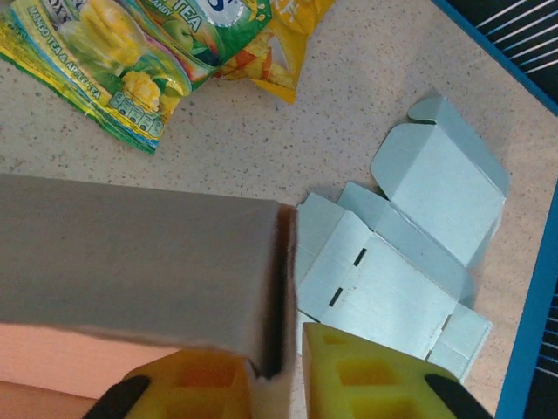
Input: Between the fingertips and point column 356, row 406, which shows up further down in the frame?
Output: Point column 356, row 406 is further down in the frame.
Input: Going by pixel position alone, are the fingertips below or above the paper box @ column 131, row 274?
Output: The fingertips appear below the paper box @ column 131, row 274 in the image.
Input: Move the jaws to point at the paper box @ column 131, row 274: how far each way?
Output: 3.1 centimetres to the left and 3.1 centimetres up to line up with the paper box @ column 131, row 274.
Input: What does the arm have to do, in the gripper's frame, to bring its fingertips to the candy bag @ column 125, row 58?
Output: The fingertips need to go 11.0 centimetres to the left, 6.4 centimetres up and 18.8 centimetres forward.
